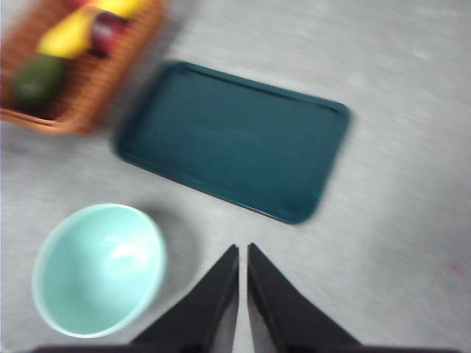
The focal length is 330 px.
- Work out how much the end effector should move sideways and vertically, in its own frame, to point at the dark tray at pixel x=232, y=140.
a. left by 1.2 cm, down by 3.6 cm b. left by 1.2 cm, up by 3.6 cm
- a
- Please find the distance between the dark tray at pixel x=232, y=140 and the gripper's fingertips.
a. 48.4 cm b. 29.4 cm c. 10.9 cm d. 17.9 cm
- b
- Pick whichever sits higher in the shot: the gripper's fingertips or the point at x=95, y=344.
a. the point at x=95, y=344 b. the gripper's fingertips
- b
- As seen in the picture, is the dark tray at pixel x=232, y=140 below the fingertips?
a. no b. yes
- a
